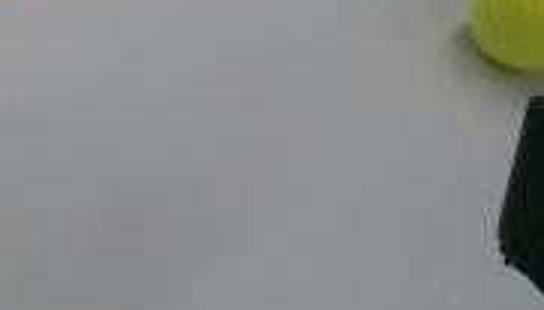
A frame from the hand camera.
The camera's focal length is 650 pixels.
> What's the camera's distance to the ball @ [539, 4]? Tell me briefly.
Roughly 34.3 cm.
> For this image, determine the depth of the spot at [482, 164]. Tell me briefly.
Roughly 33.9 cm from the viewpoint.
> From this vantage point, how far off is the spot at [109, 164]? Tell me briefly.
29.0 cm, roughly.
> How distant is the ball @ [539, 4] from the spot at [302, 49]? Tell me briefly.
Roughly 11.7 cm.
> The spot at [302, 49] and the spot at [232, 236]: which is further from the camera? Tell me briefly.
The spot at [302, 49], I'd say.
